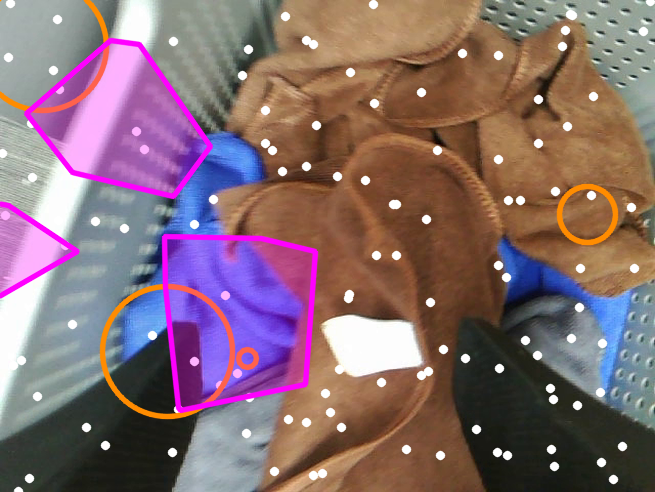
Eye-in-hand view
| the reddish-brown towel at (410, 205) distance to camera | 8.7 in |
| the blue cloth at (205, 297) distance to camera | 9.5 in |
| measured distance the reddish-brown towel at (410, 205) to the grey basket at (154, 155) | 4.4 in |
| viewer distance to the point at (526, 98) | 10.2 in |
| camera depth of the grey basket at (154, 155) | 8.4 in |
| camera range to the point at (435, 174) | 9.0 in |
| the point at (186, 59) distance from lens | 8.2 in |
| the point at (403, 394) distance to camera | 7.9 in |
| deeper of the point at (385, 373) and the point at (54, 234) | The point at (385, 373) |
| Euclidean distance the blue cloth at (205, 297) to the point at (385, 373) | 3.6 in |
